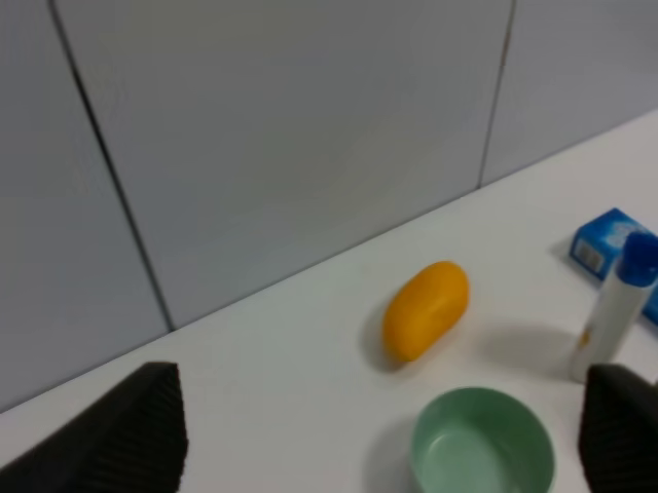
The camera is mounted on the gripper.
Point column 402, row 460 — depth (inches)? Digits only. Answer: 19.5
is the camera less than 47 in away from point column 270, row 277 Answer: yes
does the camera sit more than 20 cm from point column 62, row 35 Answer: yes
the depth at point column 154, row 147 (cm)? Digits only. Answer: 47.0
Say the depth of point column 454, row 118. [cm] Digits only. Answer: 63.5
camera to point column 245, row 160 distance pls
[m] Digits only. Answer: 0.523
